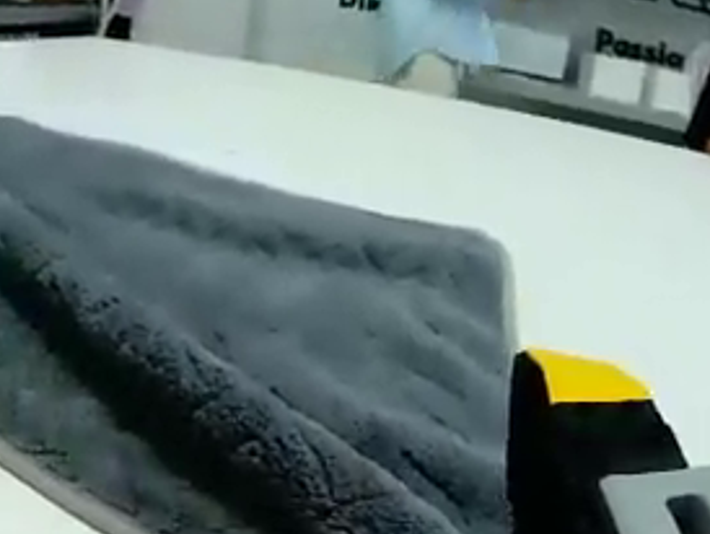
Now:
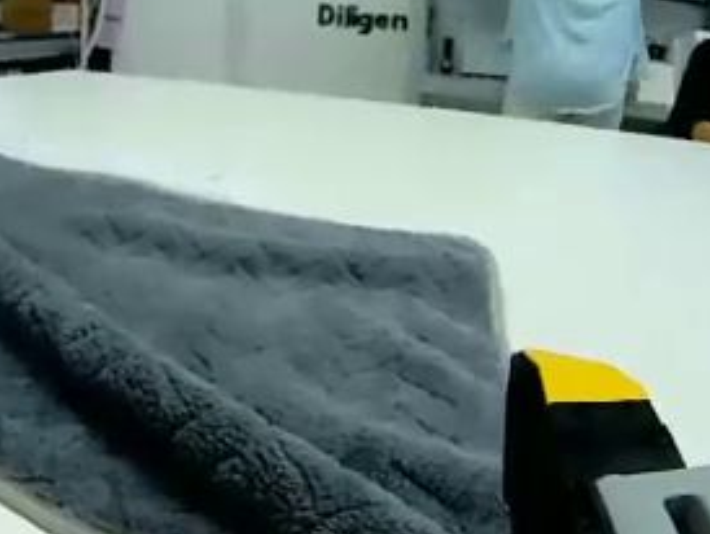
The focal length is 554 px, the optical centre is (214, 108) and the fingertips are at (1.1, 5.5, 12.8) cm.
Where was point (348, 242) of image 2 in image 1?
[366, 229]
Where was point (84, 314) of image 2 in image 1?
[105, 287]
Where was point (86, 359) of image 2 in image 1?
[107, 332]
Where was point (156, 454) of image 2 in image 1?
[171, 432]
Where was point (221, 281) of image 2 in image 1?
[240, 260]
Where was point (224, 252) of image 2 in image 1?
[242, 231]
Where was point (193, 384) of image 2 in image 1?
[213, 365]
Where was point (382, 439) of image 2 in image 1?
[393, 428]
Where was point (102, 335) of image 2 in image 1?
[123, 309]
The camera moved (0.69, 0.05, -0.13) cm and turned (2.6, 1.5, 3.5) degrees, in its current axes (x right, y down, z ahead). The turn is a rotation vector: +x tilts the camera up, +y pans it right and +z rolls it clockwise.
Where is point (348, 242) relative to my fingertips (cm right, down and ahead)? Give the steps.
Match in image 1: (366, 229)
Lens distortion: too large to triangulate
Depth by eye ≈ 30.4 cm
Right of the camera ≈ 7.7 cm
Down from the camera ≈ 7.7 cm
From the fingertips = (right, down, depth) − fingertips = (7.7, 7.7, 30.4) − (1.1, 5.5, 12.8) = (6.6, 2.2, 17.6) cm
Between the fingers? no
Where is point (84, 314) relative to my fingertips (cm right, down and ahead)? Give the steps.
Match in image 1: (105, 287)
Lens distortion: too large to triangulate
Depth by eye ≈ 18.1 cm
Right of the camera ≈ -4.6 cm
Down from the camera ≈ 7.2 cm
From the fingertips = (right, down, depth) − fingertips = (-4.6, 7.2, 18.1) − (1.1, 5.5, 12.8) = (-5.7, 1.7, 5.3) cm
Between the fingers? no
